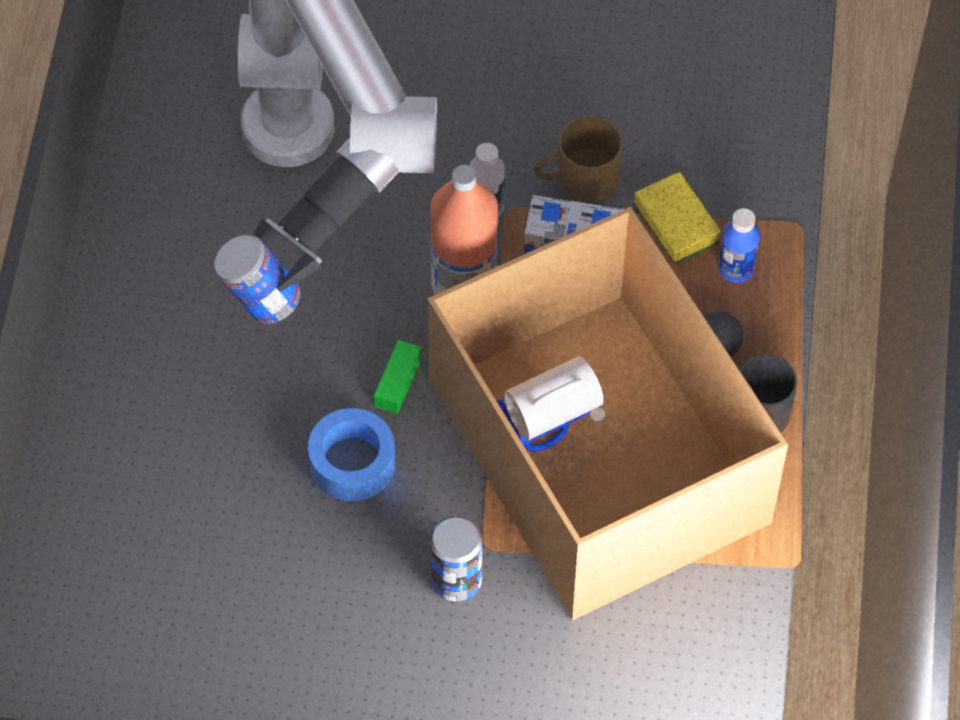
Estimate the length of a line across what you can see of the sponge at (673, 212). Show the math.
True size: about 11.8 cm
Endpoints: (654, 184), (699, 251)
Size in the image = sqrt((699 - 654)^2 + (251 - 184)^2) = 81 px
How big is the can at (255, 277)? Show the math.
True size: about 12.4 cm
Endpoints: (225, 244), (288, 313)
Size in the image = sqrt((288 - 225)^2 + (313 - 244)^2) = 93 px
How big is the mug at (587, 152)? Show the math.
True size: about 11.6 cm
Endpoints: (566, 192), (606, 119)
Size in the image = sqrt((606 - 566)^2 + (192 - 119)^2) = 83 px
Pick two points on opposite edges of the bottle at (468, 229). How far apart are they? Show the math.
True size: about 8.5 cm
Endpoints: (431, 230), (496, 229)
Size in the image = sqrt((496 - 431)^2 + (230 - 229)^2) = 65 px
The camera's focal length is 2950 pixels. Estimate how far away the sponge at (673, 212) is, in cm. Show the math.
Distance from the camera = focal length * true size / size in the image = 2950 * 11.8 / 81 = 429.8 cm
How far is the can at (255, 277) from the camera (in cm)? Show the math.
Distance from the camera = focal length * true size / size in the image = 2950 * 12.4 / 93 = 393.3 cm
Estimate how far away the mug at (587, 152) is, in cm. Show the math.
Distance from the camera = focal length * true size / size in the image = 2950 * 11.6 / 83 = 412.3 cm
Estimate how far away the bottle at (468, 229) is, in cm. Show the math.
Distance from the camera = focal length * true size / size in the image = 2950 * 8.5 / 65 = 385.8 cm
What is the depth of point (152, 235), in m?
4.108
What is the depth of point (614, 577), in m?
3.768
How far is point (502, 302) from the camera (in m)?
3.895
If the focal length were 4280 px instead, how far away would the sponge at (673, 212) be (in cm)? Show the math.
Distance from the camera = focal length * true size / size in the image = 4280 * 11.8 / 81 = 623.5 cm
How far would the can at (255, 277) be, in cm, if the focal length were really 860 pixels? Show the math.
Distance from the camera = focal length * true size / size in the image = 860 * 12.4 / 93 = 114.7 cm
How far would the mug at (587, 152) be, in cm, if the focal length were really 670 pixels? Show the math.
Distance from the camera = focal length * true size / size in the image = 670 * 11.6 / 83 = 93.6 cm
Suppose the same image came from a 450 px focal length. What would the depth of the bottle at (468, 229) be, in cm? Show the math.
Distance from the camera = focal length * true size / size in the image = 450 * 8.5 / 65 = 58.8 cm
